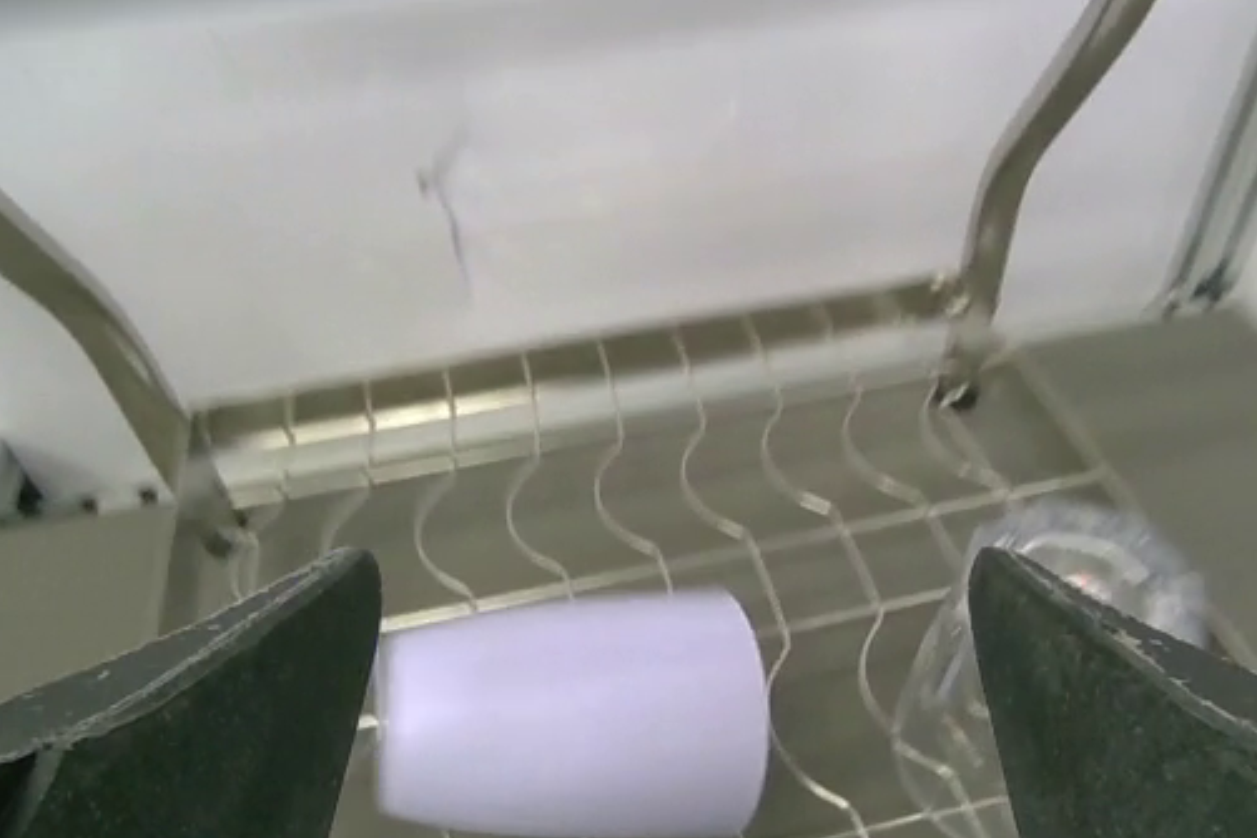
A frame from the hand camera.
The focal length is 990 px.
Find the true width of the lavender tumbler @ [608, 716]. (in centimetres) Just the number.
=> 6.6
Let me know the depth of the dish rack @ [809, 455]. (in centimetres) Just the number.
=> 50.8
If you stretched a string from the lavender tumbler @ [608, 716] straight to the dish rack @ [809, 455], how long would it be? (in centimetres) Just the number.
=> 25.8
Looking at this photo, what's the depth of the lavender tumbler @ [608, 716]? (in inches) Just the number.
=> 10.7
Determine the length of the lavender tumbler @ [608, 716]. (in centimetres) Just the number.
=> 10.7
